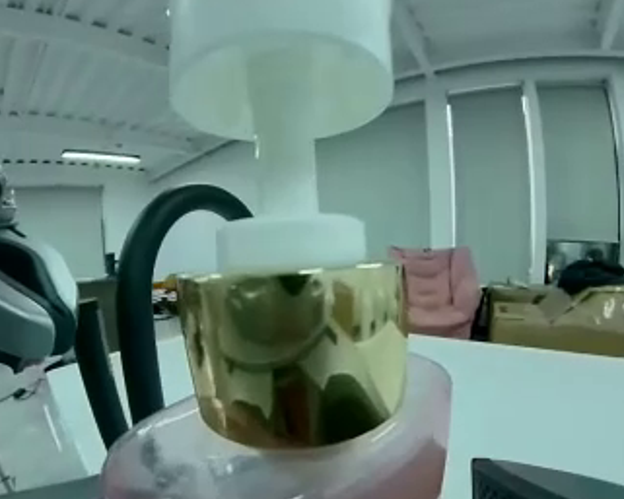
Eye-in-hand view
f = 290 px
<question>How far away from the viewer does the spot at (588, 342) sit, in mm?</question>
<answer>1025 mm.</answer>
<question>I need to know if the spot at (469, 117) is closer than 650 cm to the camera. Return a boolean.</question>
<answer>True</answer>
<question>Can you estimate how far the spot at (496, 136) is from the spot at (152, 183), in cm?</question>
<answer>559.9 cm.</answer>
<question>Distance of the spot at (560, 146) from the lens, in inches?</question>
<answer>88.9 in.</answer>
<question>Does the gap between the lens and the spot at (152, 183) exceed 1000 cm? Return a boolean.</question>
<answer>False</answer>
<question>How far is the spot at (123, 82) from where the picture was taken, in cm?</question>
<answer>272.3 cm.</answer>
